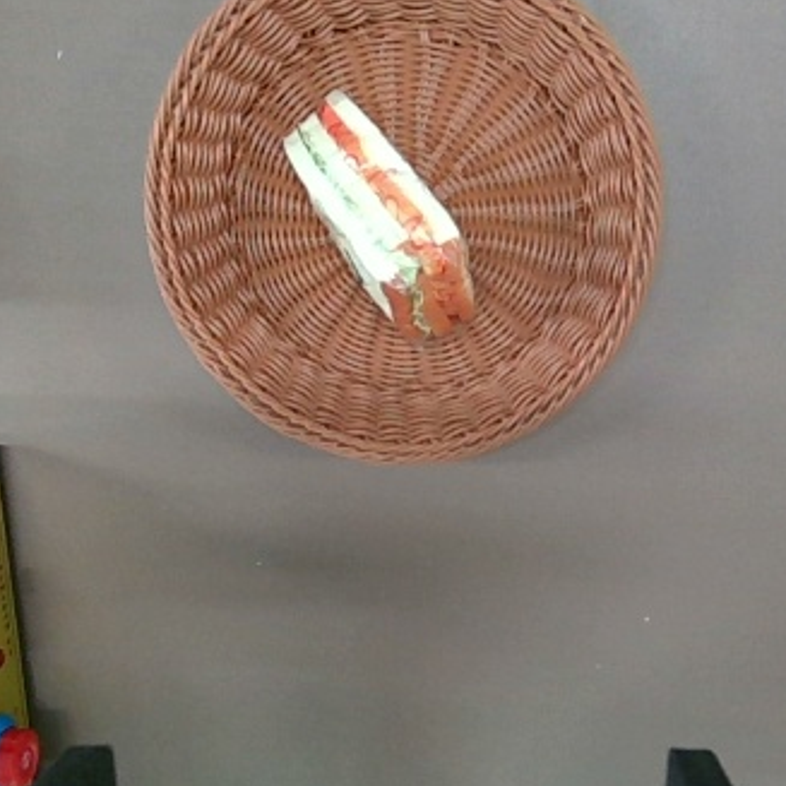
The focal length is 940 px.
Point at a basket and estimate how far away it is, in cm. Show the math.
Pixel: (246, 330)
Edge pixels: (144, 214), (660, 179)
Span in pixels = √((660 - 144)² + (214 - 179)²) = 517 px
True span ≈ 29.2 cm
Depth = focal length × true span / span in pixels = 940 × 29.2 / 517 = 53.1 cm
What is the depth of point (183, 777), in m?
0.707
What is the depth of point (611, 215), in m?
0.550
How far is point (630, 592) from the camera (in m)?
0.655
